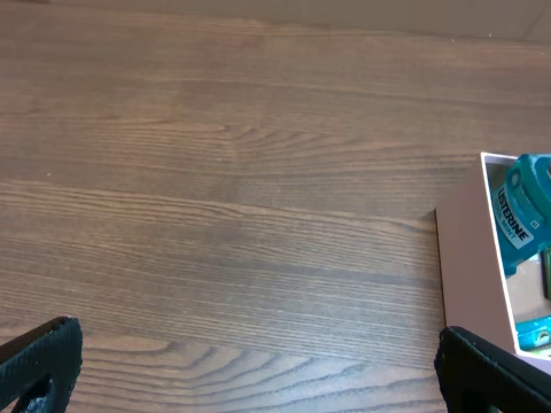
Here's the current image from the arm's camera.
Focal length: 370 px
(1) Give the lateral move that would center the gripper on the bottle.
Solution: Right: 228 mm.
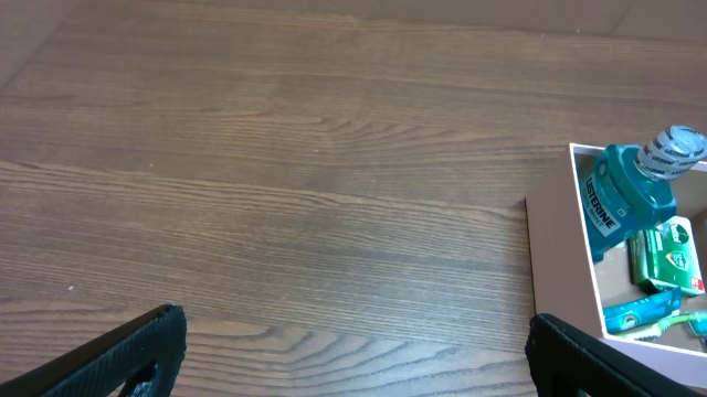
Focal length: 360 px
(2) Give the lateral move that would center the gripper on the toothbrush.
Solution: Right: 288 mm.
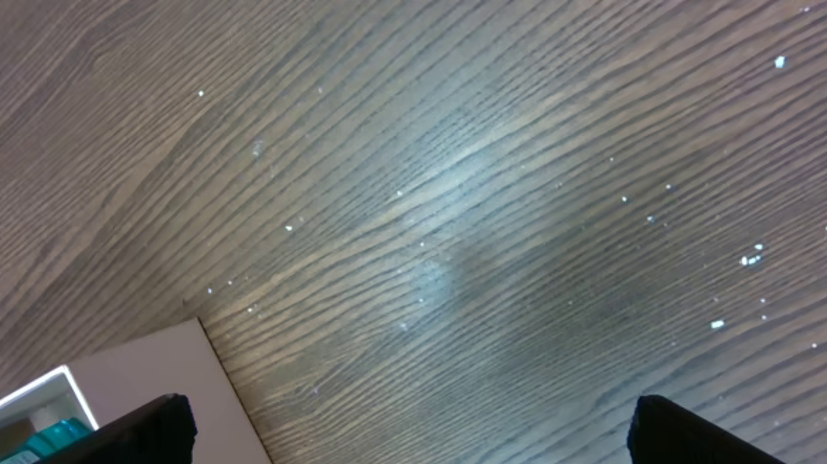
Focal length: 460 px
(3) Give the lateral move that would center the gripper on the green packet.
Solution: Left: 259 mm.
